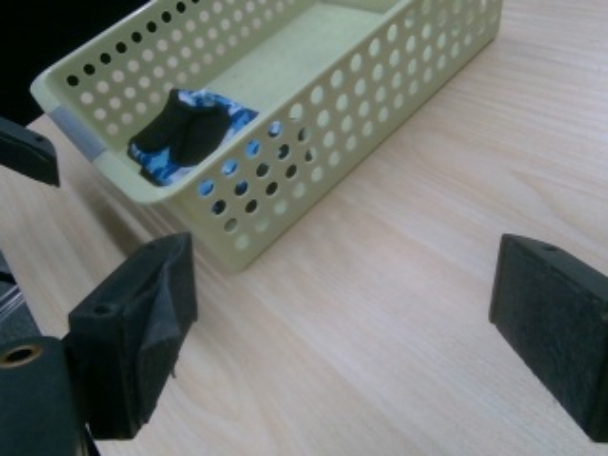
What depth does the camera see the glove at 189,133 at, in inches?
About 11.9 in.
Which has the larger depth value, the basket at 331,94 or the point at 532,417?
The basket at 331,94.
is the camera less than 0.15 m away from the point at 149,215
No.
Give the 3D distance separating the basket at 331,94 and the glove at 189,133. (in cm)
About 12.9 cm.
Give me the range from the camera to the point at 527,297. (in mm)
About 87 mm.
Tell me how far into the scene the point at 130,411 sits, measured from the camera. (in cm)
About 6.7 cm.
